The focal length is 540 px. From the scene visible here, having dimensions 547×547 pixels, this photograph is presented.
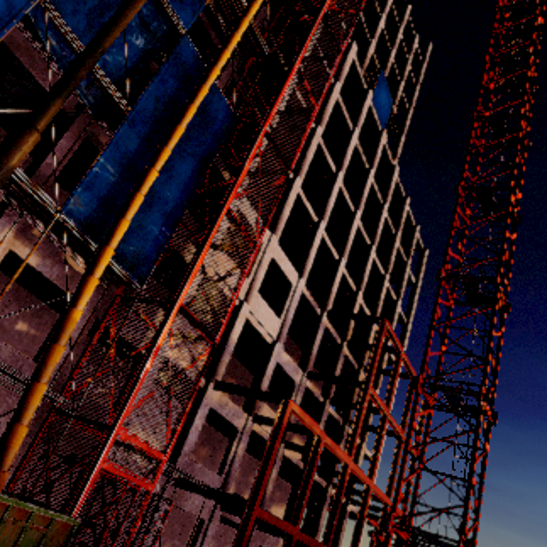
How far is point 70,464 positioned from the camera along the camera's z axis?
16.2 metres

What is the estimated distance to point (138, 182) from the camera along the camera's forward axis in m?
16.6

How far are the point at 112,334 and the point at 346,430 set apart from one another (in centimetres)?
2320

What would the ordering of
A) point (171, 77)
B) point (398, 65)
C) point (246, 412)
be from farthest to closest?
point (398, 65)
point (246, 412)
point (171, 77)

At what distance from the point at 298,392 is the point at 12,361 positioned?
1810 centimetres

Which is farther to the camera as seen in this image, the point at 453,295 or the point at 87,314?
the point at 453,295

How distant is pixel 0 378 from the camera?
1566 cm

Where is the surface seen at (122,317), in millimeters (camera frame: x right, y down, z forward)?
(-4909, 1323, 18220)

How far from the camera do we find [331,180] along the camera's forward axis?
3389 cm

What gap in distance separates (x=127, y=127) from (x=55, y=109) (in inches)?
374

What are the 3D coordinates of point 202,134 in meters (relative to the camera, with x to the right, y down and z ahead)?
(-2.58, -5.17, 19.48)

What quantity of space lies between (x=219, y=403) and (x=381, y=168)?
2651cm

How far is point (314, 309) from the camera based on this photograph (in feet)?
109

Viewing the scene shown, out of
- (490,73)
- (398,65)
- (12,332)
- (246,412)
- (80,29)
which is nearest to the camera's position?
(80,29)

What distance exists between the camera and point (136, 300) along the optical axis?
17.6m

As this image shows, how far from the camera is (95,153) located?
18.4 meters

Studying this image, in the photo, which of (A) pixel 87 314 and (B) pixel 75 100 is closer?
(A) pixel 87 314

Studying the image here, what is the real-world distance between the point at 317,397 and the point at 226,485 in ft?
32.3

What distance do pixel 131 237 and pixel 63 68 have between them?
5.33 m

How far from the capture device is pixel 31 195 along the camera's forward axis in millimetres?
14626

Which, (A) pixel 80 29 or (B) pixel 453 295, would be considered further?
(B) pixel 453 295

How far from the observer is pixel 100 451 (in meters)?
15.6

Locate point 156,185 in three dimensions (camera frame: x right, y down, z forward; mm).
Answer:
(-3827, -2995, 17776)
